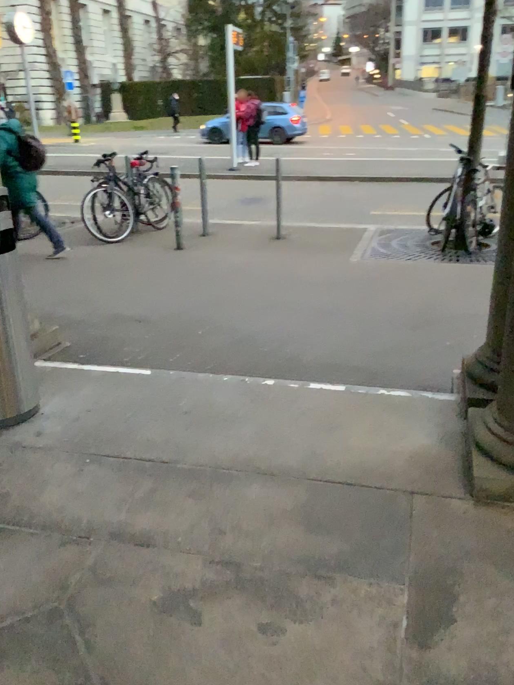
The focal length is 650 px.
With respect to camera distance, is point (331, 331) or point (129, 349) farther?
point (331, 331)

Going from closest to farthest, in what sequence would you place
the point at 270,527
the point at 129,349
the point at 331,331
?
the point at 270,527, the point at 129,349, the point at 331,331

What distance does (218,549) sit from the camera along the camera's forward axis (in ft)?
7.02

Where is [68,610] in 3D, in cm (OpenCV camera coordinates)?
(-55, 78, 188)

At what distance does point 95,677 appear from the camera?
166 centimetres

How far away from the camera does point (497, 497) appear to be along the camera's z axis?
2328 mm

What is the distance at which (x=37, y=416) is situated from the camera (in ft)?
10.2

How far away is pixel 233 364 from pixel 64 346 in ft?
3.82

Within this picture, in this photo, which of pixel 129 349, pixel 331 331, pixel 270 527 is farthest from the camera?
pixel 331 331

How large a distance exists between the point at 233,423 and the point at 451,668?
1558mm

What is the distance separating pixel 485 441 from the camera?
242 cm

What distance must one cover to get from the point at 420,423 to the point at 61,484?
157 centimetres

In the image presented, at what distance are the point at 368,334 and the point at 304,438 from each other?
6.26 ft

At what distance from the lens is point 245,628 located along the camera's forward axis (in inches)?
71.0

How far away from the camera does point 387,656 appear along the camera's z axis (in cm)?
170

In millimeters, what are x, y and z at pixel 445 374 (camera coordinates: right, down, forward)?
(1125, 190, 3882)

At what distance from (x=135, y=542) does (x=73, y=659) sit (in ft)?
1.63

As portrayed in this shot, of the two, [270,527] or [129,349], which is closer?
[270,527]

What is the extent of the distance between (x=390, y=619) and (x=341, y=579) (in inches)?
8.2

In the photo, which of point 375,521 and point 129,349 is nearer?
point 375,521

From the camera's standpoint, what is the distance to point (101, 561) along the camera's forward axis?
6.84ft

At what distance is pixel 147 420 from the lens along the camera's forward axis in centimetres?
306

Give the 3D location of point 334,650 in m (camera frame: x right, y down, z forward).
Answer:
(0.21, 0.82, 1.72)
